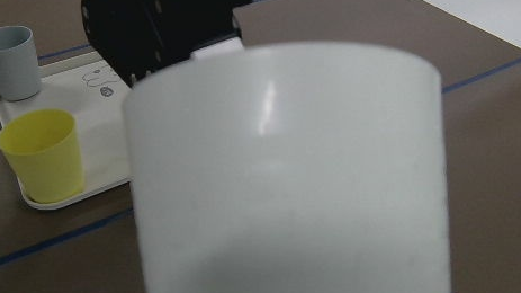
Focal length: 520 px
(1) Before I go further, how long is the yellow cup? Use centimeters. A rough figure will do. Leave out the unit.
Solution: 10
(2) What depth does the camera see the yellow cup at? Use centimeters. A rough figure will do. Leave out the unit.
Solution: 51
